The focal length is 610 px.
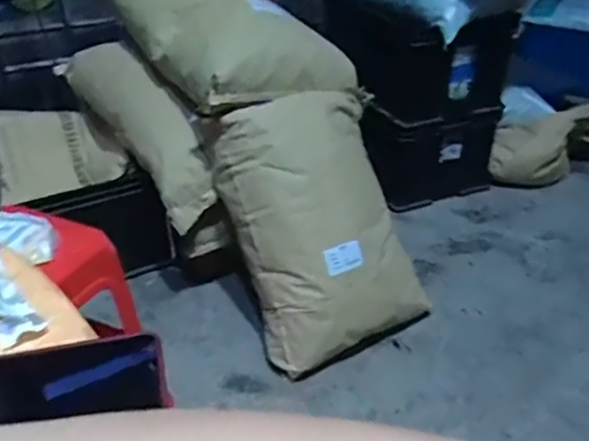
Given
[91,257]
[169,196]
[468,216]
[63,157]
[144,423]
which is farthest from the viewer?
[468,216]

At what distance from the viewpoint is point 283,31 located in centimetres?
142.2

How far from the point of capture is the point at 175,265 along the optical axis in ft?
6.000

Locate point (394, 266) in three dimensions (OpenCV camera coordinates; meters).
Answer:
(0.256, 0.119, 1.551)

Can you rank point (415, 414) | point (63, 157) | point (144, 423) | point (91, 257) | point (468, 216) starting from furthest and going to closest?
point (468, 216), point (63, 157), point (415, 414), point (91, 257), point (144, 423)

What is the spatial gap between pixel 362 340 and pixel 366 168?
44.6cm

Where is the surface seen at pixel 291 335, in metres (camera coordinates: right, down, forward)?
(-0.006, 0.267, 1.410)

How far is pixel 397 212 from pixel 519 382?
0.813 m

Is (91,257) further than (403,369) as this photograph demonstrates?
No

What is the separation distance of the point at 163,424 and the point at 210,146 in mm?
1282

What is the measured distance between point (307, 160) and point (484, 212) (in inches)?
37.82

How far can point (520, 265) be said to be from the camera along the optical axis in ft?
6.216

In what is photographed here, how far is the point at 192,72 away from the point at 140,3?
28.3 cm

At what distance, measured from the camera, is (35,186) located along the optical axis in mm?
1899

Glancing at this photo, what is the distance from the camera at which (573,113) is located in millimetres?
2153

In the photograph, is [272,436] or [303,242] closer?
[272,436]

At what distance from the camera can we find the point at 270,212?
136.4cm

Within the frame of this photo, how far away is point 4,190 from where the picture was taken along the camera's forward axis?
73.53 inches

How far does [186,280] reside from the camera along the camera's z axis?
1.825 meters

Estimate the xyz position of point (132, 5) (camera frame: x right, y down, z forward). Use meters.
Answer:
(-0.410, -0.546, 1.562)

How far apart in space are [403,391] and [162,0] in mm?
1123

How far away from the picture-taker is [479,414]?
1378 mm

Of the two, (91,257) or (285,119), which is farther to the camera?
(285,119)
